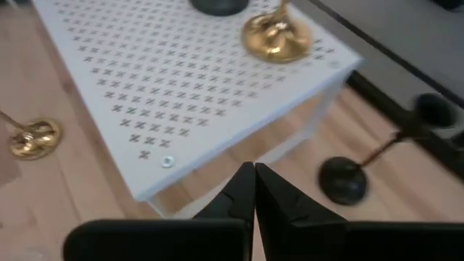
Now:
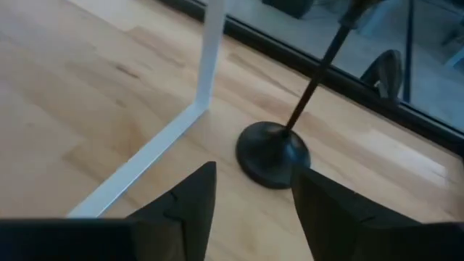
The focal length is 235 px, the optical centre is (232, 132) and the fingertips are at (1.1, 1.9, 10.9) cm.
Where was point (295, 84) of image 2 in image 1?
[381, 131]
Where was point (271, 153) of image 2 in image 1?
[340, 181]
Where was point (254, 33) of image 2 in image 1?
[365, 84]
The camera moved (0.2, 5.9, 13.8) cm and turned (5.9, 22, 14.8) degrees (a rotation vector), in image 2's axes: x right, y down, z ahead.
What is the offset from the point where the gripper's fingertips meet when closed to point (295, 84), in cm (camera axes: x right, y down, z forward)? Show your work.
Same point in image 1: (381, 131)
Lens distortion: small
Corrected for the turn = (381, 131) rotated by (-5.9, -22, -14.8) degrees = (274, 132)
Parallax in y = 132 − 84 = 48 px
Pixels from centre = 132 − 132 = 0 px
Depth = (focal length × move down − pixels from centre × move ahead) / parallax = (235 × 5.9 − 0 × 13.8) / 48 = (1386.5 − 0) / 48 = 1386.5 / 48 = 28.9 cm
Right of the camera = (x − centre x) × depth / focal length = (295 − 232) × 28.9 / 235 = 7.7 cm
Down from the camera = (y − centre y) × depth / focal length = (84 − 132) × 28.9 / 235 = -5.9 cm
From the fingertips = (right, down, depth) − fingertips = (7.7, -5.9, 28.9) − (1.1, 1.9, 10.9) = (6.6, -7.8, 18.0) cm
Is that point where the fingertips would close? no
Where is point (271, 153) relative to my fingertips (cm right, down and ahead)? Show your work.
Same point in image 1: (340, 181)
Lens distortion: small
Corrected for the turn = (340, 181) rotated by (-5.9, -22, -14.8) degrees = (256, 185)
Parallax in y = 185 − 153 = 32 px
Pixels from centre = 185 − 132 = 53 px
Depth = (focal length × move down − pixels from centre × move ahead) / parallax = (235 × 5.9 − 53 × 13.8) / 32 = (1386.5 − 731.4) / 32 = 655.1 / 32 = 20.5 cm
Right of the camera = (x − centre x) × depth / focal length = (271 − 232) × 20.5 / 235 = 3.4 cm
Down from the camera = (y − centre y) × depth / focal length = (153 − 132) × 20.5 / 235 = 1.8 cm
From the fingertips = (right, down, depth) − fingertips = (3.4, 1.8, 20.5) − (1.1, 1.9, 10.9) = (2.3, -0.1, 9.6) cm
Is that point where the fingertips would close? no
